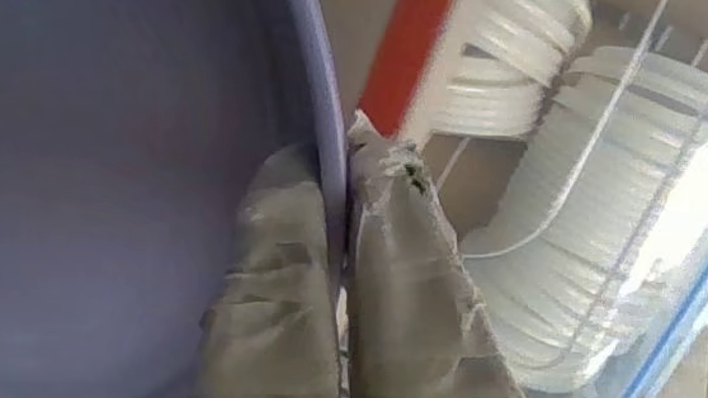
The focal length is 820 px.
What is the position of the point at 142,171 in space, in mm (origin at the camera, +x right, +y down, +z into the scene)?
(-38, -5, 144)

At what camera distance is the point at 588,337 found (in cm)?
34.9

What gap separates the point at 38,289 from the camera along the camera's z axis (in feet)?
0.513

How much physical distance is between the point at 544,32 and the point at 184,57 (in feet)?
0.820

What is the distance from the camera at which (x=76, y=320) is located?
15.6 cm

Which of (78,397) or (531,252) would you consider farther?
(531,252)

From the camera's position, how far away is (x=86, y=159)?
147 mm

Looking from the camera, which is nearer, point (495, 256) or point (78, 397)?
point (78, 397)

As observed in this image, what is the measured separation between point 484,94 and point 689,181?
0.089m

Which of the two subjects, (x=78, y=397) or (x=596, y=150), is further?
(x=596, y=150)

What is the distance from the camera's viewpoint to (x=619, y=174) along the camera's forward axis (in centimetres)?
33.8

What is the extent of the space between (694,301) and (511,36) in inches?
5.01

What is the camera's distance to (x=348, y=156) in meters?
0.109

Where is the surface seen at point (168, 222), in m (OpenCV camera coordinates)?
(-0.034, 0.004, 0.146)

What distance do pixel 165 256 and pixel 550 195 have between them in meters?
0.238

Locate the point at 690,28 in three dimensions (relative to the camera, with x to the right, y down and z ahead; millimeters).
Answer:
(125, -64, 320)

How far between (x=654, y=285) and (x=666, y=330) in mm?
17

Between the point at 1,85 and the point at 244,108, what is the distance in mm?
52

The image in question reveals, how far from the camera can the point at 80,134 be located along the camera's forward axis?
14.6 cm

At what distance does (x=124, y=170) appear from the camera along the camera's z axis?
0.476 ft

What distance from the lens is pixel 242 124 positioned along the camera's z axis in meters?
0.132
